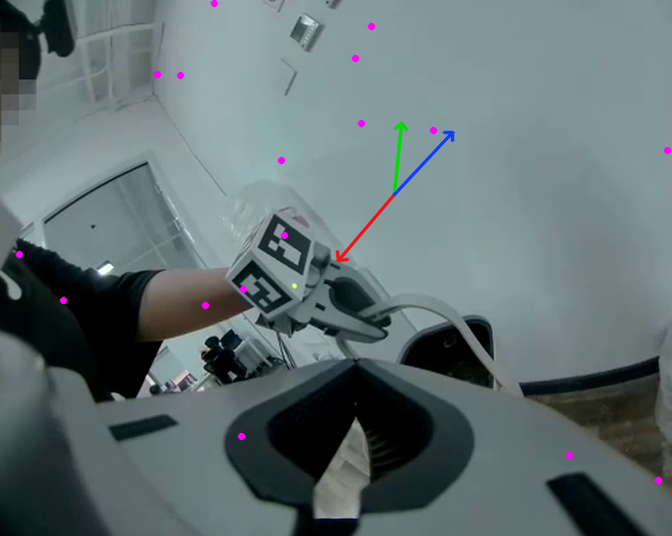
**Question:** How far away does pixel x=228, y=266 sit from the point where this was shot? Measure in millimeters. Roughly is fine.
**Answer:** It's about 1248 mm away.

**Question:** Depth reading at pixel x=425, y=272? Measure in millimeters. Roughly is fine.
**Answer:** About 592 mm.

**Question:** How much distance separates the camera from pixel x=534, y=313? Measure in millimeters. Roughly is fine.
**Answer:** About 405 mm.

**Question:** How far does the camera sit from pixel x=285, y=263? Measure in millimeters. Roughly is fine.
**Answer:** 191 mm.

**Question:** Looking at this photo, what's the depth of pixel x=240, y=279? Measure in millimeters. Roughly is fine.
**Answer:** 190 mm from the camera.

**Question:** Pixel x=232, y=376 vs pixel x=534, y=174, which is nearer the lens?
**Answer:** Pixel x=534, y=174 is the nearer one.

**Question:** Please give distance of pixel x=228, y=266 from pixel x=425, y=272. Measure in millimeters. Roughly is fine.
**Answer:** Just about 1165 mm.

